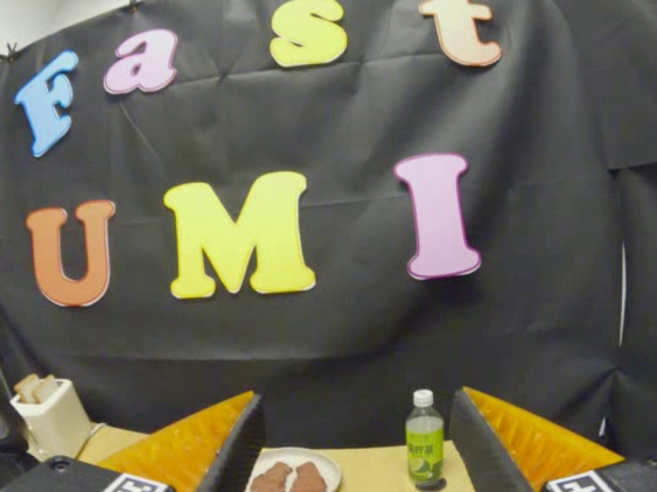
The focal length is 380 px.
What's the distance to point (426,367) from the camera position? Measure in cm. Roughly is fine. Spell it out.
Seventy-eight centimetres
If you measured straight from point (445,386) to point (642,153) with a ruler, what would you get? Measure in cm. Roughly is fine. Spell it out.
Seventy-eight centimetres
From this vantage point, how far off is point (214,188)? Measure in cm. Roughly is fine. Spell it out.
Eighty-five centimetres
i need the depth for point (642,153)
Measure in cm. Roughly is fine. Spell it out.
Fifty-nine centimetres
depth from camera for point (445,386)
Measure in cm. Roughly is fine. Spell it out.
Seventy-eight centimetres
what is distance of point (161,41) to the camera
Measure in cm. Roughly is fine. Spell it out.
Eighty-two centimetres
